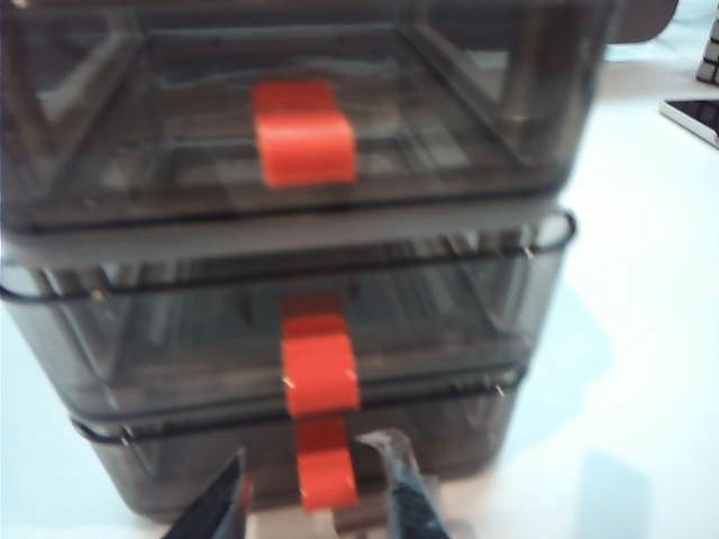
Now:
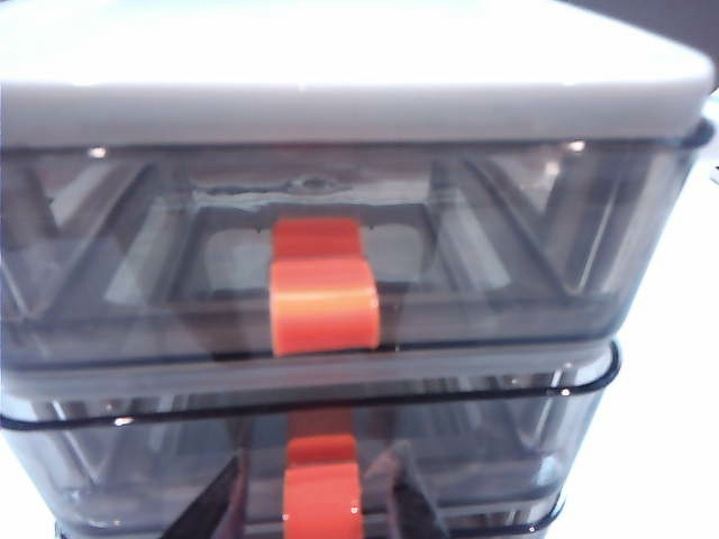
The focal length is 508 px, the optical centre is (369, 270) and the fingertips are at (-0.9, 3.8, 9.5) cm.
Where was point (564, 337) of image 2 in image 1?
[521, 192]
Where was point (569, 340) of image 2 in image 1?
[525, 195]
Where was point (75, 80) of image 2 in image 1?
out of view
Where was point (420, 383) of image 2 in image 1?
[398, 247]
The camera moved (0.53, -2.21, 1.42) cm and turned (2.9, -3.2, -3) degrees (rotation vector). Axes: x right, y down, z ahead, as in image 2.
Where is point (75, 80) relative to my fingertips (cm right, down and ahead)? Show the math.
Same point in image 1: out of view, so can't triangulate
Depth ≈ 7.5 cm
Right of the camera = (x − centre x) × depth / focal length = (75 − 369) × 7.5 / 508 = -4.3 cm
Down from the camera = (y − centre y) × depth / focal length = (80 − 270) × 7.5 / 508 = -2.8 cm
Offset = (right, down, depth) − fingertips = (-4.3, -2.8, 7.5) − (-0.9, 3.8, 9.5) = (-3.4, -6.6, -2.0) cm
If I closed now, would that point be between the fingertips? no
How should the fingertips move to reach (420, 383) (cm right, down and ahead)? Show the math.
Same point in image 1: (398, 247)
Lens distortion: small
With the camera's turn undone = (398, 247) rotated by (-2.9, 3.2, 3) degrees = (427, 275)
Shift in y = 275 − 383 = -108 px
Pixels from centre = 275 − 270 = 5 px
Depth = (focal length × move down − pixels from centre × move ahead) / shift = (508 × (-2.21) − 5 × 1.42) / (-108) = (-1122.68 − 7.1) / (-108) = -1129.78 / (-108) = 10.5 cm
Right of the camera = (x − centre x) × depth / focal length = (420 − 369) × 10.5 / 508 = 1.1 cm
Down from the camera = (y − centre y) × depth / focal length = (383 − 270) × 10.5 / 508 = 2.3 cm
Offset = (right, down, depth) − fingertips = (1.1, 2.3, 10.5) − (-0.9, 3.8, 9.5) = (2.0, -1.5, 1.0) cm
If I closed now, would that point be between the fingertips? no
